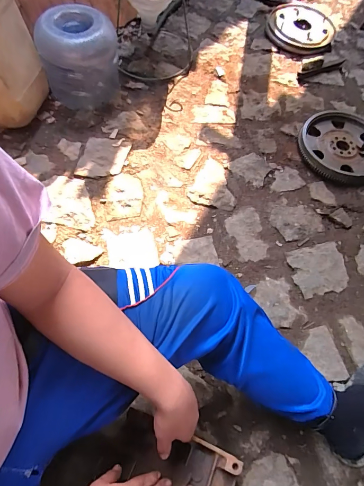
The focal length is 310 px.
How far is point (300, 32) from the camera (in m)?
1.381
